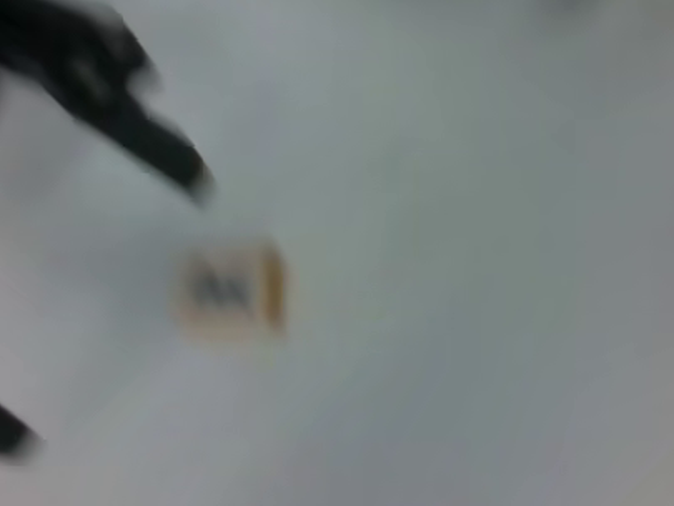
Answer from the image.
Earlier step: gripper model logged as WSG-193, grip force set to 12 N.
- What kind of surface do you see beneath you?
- A plain, pale grey surface
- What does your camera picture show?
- It shows a blurred view of a small tan block-like object with a dark marking on a pale grey surface, with black gripper parts at the left.
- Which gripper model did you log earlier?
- WSG-193
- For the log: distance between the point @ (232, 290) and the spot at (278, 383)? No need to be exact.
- About 0.03 meters
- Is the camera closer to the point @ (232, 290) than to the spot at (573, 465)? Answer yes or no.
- No
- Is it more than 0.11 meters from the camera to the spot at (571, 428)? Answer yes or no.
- Yes
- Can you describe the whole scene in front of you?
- The view is very blurry and shows a plain, pale grey surface. A small, light tan block-like object with a dark marking and an orange-brown side sits left of centre. Dark gripper parts reach in from the left edge.
